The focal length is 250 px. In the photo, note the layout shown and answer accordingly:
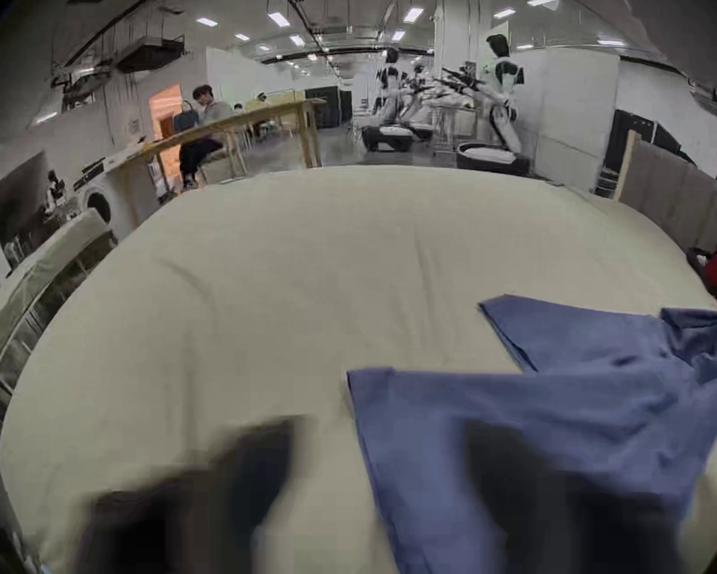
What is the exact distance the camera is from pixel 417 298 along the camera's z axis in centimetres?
27.9

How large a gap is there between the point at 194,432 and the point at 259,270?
231mm

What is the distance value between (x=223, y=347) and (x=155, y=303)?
190 mm

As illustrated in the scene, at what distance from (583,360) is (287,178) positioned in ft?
2.74

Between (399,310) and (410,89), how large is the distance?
3.61m

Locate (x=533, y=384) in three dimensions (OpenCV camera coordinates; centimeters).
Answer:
(15.1, 8.3, 17.4)

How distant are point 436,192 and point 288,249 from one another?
0.39 metres

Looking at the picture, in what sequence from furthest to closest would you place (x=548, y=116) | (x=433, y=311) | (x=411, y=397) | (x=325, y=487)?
(x=548, y=116), (x=433, y=311), (x=411, y=397), (x=325, y=487)

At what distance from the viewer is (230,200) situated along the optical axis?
64.3 cm

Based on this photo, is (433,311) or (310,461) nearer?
(310,461)

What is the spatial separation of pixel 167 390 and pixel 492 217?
1.921 feet

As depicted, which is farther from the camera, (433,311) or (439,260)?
(439,260)

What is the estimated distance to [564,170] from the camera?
6.581ft

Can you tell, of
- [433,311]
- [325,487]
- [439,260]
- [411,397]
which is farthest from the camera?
[439,260]

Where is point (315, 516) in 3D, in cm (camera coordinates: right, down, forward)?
(-3.3, 15.1, 12.1)

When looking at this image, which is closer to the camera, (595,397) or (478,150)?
(595,397)

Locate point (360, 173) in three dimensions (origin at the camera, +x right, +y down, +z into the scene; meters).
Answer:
(0.003, -0.343, 0.725)

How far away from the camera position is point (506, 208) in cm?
49.9

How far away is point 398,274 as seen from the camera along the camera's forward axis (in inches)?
12.48

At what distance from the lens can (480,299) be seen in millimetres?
271

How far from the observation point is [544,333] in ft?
0.71

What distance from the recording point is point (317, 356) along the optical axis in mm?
227

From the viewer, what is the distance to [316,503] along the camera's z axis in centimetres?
12.8
